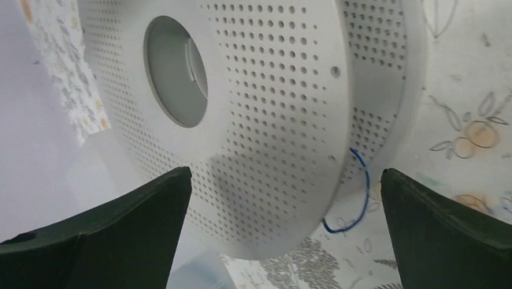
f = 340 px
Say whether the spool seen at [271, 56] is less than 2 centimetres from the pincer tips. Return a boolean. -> False
